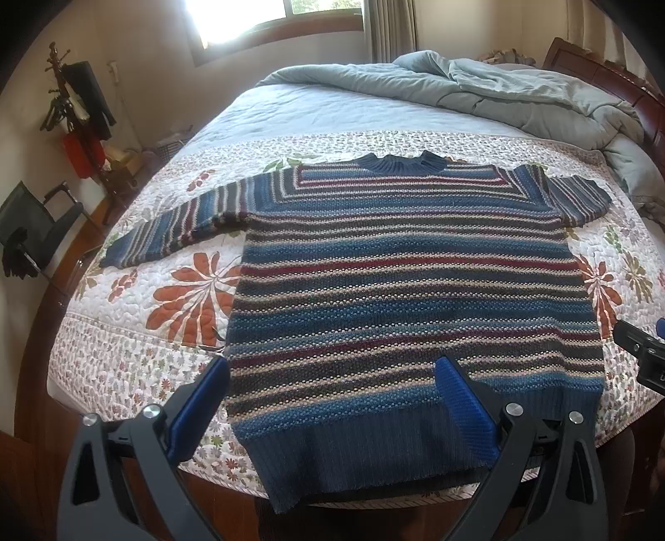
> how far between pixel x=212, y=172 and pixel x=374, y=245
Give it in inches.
Roughly 19.1 in
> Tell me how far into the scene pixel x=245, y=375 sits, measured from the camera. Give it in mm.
Roughly 245 mm
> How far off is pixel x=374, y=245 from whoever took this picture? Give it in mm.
Roughly 335 mm
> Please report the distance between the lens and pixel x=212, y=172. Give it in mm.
Roughly 557 mm
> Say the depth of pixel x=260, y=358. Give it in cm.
Roughly 25.5 cm
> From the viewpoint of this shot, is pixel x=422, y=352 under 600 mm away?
Yes
